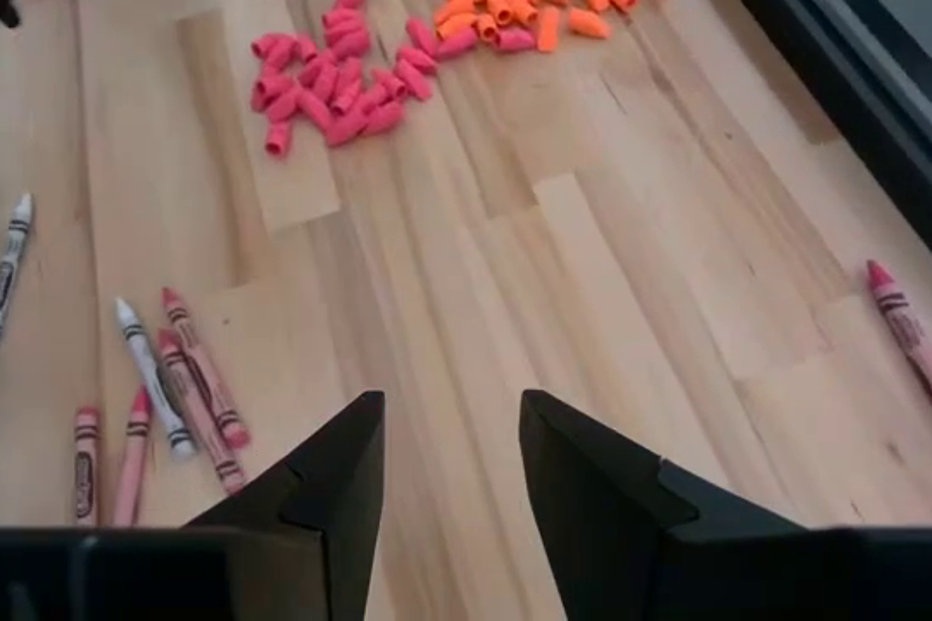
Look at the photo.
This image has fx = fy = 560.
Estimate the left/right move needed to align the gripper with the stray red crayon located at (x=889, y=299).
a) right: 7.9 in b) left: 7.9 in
a
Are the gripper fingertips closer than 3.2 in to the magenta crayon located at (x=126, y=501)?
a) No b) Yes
a
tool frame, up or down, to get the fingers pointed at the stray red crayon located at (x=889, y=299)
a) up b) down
b
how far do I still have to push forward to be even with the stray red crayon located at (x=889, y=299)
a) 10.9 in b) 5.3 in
b
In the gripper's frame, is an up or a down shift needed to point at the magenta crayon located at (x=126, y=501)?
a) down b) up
a
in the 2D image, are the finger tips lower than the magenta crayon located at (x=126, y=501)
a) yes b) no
b
